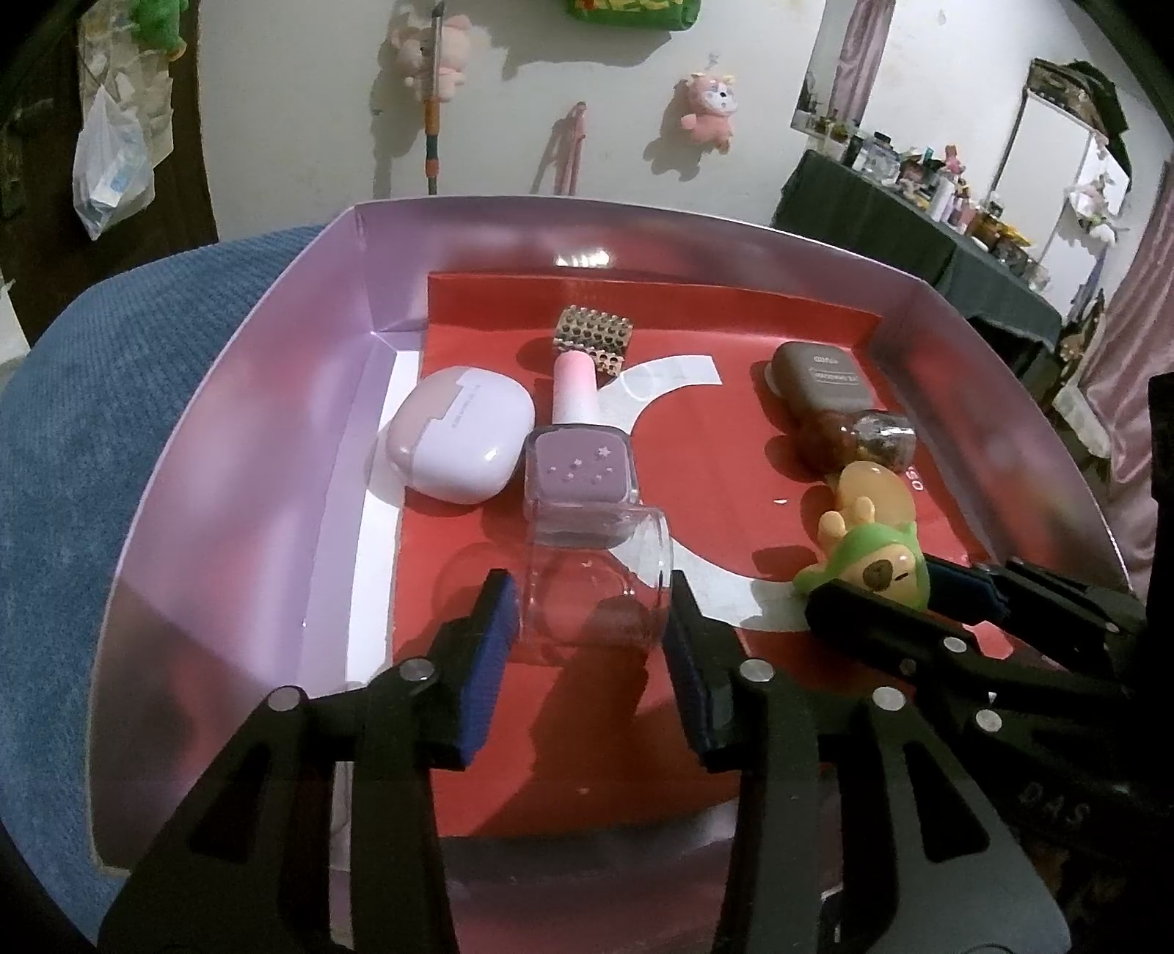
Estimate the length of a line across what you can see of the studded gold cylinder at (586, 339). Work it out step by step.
Real size ~ 3.0 cm
Endpoints: (554, 329), (626, 351)
Size in the image = sqrt((626 - 554)**2 + (351 - 329)**2) = 75 px
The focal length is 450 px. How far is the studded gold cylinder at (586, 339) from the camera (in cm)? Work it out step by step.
Distance = focal length * real size / size in the image = 450 * 3.0 / 75 = 18.0 cm
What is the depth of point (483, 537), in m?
0.139
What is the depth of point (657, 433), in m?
0.178
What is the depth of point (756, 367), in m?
0.215
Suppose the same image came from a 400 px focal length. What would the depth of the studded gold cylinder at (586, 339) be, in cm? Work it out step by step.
Distance = focal length * real size / size in the image = 400 * 3.0 / 75 = 16.0 cm
